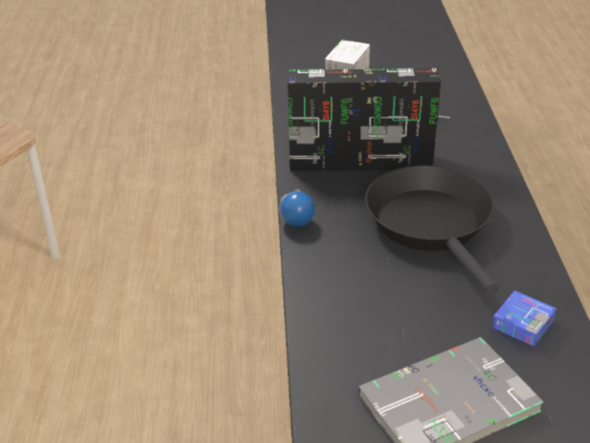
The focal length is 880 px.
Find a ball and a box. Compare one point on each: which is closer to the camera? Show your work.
Ball: at (297, 209), depth ≈ 162.3 cm
Box: at (524, 317), depth ≈ 141.6 cm
Comparison: 141.6 < 162.3
Answer: box
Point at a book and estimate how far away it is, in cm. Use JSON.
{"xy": [450, 397], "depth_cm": 129.5}
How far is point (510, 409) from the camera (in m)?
1.275
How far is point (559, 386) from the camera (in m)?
1.336
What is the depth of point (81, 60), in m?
4.025
